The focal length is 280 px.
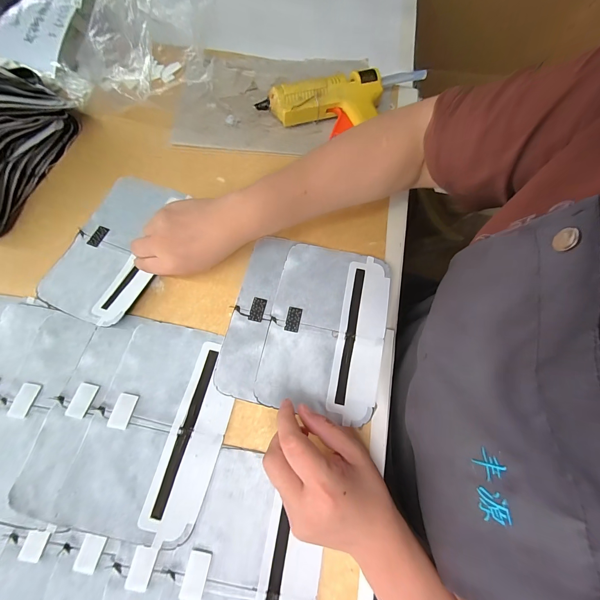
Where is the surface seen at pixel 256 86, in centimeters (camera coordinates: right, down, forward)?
(-6.9, -33.3, 44.0)

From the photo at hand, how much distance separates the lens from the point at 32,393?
294 millimetres

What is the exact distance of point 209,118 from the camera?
1.358ft

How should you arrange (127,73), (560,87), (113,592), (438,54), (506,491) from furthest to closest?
(438,54) → (127,73) → (113,592) → (560,87) → (506,491)

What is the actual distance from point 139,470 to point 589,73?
462 mm

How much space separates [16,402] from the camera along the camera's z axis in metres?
0.288

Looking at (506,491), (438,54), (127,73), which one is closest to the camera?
(506,491)

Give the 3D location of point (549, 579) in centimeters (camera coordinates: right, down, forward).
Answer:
(12.1, 13.6, 13.7)

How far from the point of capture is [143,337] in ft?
1.042

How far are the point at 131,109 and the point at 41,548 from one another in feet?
1.739

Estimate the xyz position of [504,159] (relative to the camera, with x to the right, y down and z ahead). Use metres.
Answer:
(0.162, -0.111, 0.223)

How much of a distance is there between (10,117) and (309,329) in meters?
0.424

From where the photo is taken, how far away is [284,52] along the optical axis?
0.718 metres

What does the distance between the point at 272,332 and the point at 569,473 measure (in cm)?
25.2

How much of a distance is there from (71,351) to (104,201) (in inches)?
7.79

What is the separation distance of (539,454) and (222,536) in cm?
26.3

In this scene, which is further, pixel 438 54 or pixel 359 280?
pixel 438 54

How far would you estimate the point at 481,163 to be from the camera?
238mm

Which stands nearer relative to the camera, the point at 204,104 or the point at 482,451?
the point at 482,451

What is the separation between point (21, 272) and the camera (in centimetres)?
34.2

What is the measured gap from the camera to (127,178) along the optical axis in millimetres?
384

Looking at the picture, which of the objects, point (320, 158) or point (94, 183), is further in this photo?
point (94, 183)

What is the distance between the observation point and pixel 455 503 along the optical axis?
0.601 feet
